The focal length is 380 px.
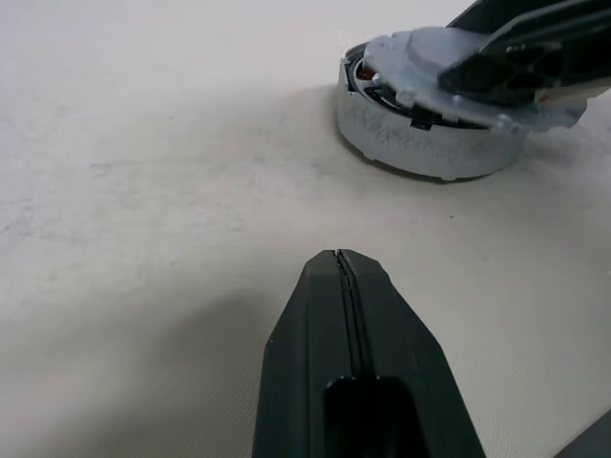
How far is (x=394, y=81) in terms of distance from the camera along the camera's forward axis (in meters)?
0.157

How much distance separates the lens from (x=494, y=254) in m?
0.150

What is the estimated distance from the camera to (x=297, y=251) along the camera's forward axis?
0.474 feet

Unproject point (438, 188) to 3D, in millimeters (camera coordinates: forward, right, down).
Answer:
(175, 63, -20)

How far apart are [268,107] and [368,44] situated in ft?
0.205

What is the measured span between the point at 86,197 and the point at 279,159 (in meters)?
0.085

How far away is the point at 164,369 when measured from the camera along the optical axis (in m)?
0.110

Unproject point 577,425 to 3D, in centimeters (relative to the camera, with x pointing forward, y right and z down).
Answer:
(10.7, 7.9, 5.7)

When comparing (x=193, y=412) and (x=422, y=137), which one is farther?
(x=422, y=137)

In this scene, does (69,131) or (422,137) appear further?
(69,131)

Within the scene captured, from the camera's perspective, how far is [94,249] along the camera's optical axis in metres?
0.139

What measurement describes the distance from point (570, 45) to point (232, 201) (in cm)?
13.3

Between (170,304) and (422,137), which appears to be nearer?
(170,304)

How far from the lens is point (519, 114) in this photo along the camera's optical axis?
5.94 inches

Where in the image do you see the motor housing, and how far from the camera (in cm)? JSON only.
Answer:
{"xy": [430, 147], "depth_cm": 16.1}

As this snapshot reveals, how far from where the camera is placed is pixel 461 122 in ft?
0.505

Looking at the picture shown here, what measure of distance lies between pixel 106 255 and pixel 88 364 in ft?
0.140

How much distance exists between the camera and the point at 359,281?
0.241 feet
